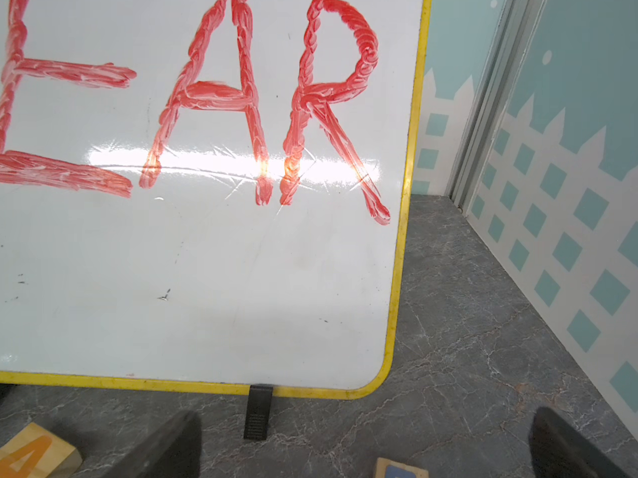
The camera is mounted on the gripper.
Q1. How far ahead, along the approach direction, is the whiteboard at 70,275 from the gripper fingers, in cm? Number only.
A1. 10.0

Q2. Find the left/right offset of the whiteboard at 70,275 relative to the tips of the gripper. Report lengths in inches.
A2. 6.6 left

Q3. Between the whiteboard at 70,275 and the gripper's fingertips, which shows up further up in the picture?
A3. the whiteboard at 70,275

